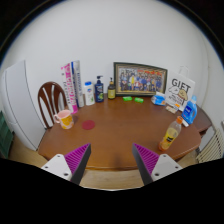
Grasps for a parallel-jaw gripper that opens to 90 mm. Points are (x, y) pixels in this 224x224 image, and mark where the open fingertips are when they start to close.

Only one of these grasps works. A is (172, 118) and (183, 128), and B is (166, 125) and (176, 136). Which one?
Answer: A

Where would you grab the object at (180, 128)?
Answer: [[170, 121], [184, 125]]

